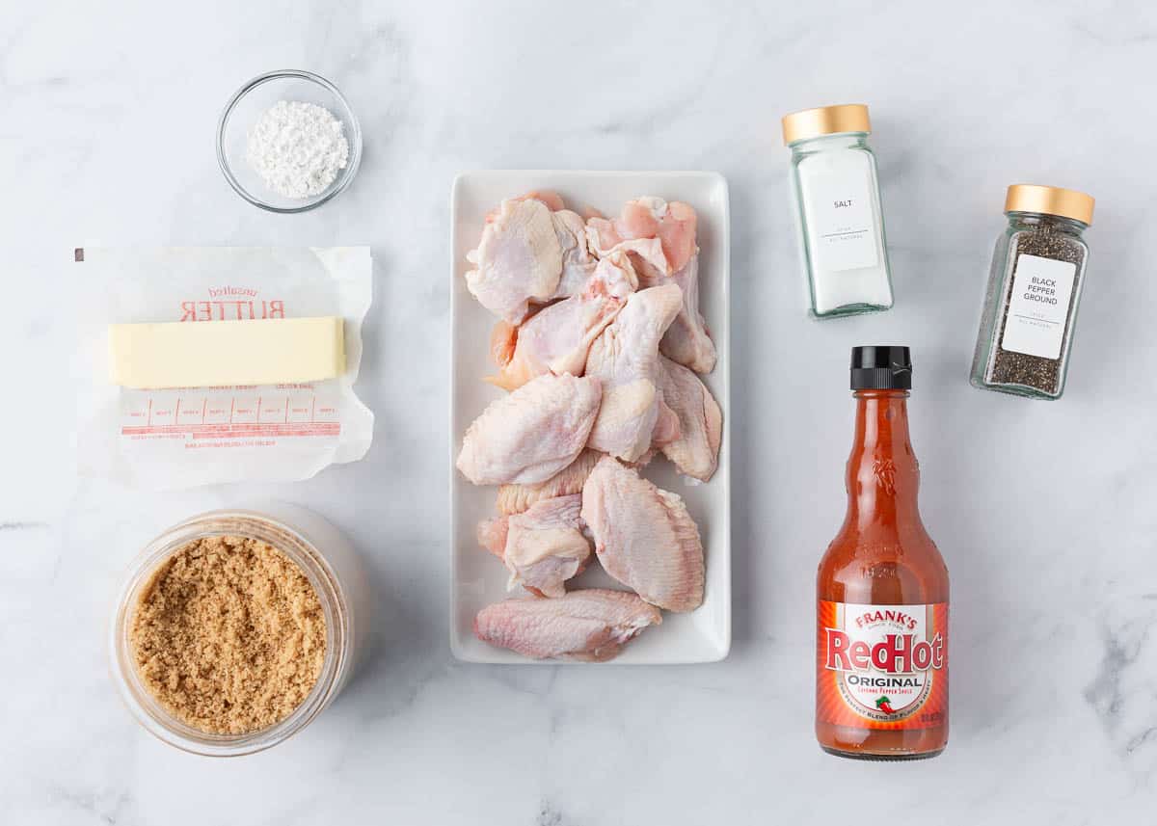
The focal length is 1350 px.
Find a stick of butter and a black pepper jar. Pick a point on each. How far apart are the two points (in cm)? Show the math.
Stick of butter: pixel (227, 353), depth ≈ 70.5 cm
Black pepper jar: pixel (1032, 293), depth ≈ 69.3 cm
Difference in the image plane ≈ 41.8 cm
Depth difference = 70.5 - 69.3 = 1.2 cm
Distance = √(difference in the image plane² + depth difference²) = √(41.8² + 1.2²) = 41.8 cm
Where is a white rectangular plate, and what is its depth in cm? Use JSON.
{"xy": [474, 399], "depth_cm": 70.7}
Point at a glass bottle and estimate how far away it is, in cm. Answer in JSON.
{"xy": [881, 590], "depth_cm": 65.7}
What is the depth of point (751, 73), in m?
0.72
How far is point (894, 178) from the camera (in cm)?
72.5
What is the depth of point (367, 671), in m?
0.72
